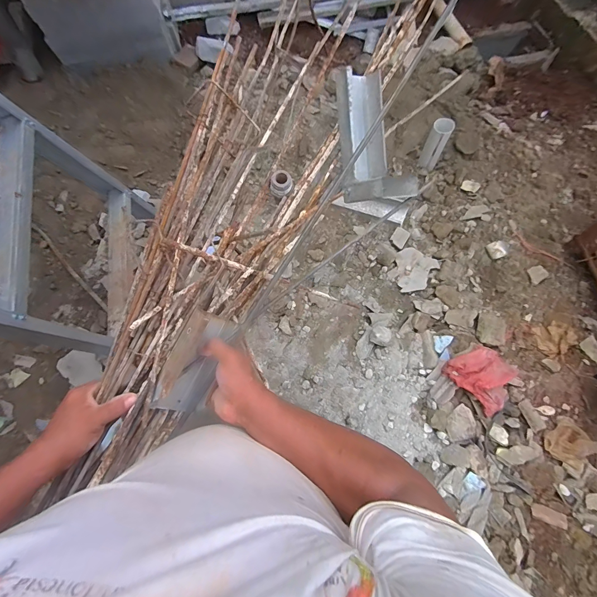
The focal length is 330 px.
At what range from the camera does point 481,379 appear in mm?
1331

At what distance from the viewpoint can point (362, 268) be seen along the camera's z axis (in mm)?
1589

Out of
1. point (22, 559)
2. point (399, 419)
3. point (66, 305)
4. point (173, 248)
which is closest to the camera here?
point (22, 559)

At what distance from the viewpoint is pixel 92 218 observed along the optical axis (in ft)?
5.554

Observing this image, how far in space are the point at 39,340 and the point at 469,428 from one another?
1879mm

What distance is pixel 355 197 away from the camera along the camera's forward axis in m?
0.568

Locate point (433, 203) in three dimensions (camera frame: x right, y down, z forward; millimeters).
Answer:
(686, -482, 1695)

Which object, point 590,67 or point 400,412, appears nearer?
point 400,412

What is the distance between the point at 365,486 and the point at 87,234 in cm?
183.7

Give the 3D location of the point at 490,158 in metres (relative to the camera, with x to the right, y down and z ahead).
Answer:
(1.037, -0.759, 1.800)

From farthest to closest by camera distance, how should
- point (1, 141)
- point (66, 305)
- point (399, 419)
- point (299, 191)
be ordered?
point (66, 305) → point (399, 419) → point (1, 141) → point (299, 191)

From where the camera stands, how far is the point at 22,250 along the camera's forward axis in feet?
2.518

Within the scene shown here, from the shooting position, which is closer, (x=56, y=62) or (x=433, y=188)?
(x=433, y=188)

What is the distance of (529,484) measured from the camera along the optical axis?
4.208 ft

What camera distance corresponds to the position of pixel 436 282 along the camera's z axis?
5.084 feet

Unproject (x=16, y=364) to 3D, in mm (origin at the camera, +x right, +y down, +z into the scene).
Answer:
(-1236, 287, 1460)

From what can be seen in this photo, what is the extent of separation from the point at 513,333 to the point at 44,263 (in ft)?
7.415

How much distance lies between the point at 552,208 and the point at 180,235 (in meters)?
2.002

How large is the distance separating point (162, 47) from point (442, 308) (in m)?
2.054

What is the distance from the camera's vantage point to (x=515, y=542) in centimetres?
122.6

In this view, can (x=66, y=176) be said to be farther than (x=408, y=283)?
Yes

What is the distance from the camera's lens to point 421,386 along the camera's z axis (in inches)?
55.91

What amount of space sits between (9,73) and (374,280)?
2.412 metres
